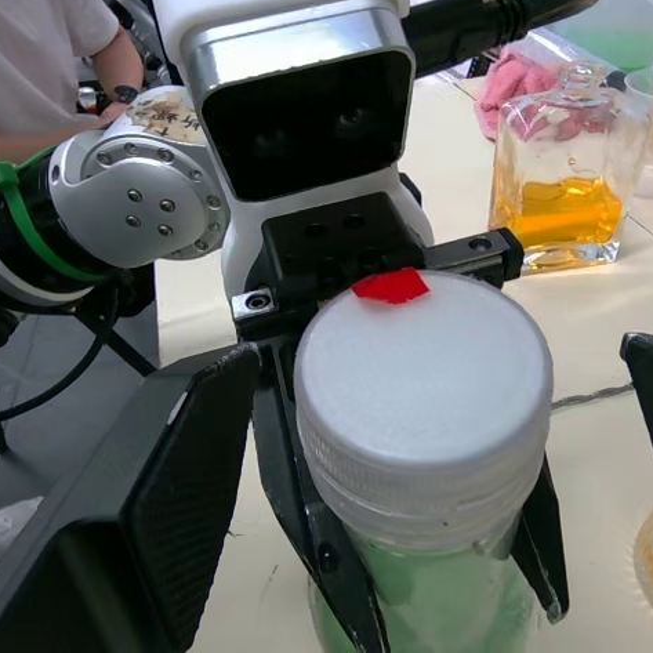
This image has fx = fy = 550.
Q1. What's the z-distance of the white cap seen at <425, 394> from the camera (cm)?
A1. 8.4 centimetres from the camera.

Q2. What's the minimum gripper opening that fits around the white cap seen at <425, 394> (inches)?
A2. It measures about 1.6 inches.

